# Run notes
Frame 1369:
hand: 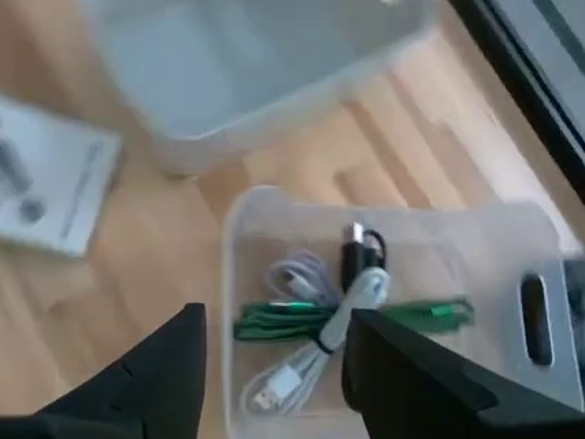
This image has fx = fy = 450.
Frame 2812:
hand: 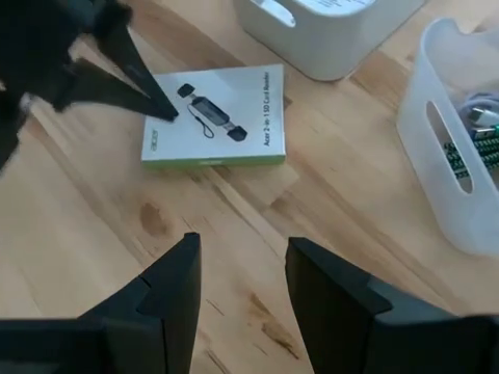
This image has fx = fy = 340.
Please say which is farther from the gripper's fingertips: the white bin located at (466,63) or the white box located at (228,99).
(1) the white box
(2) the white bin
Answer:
(2)
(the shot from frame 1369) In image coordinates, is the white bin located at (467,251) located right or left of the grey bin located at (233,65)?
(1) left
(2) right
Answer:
(2)
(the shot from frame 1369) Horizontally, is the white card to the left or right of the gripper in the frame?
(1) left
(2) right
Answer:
(1)
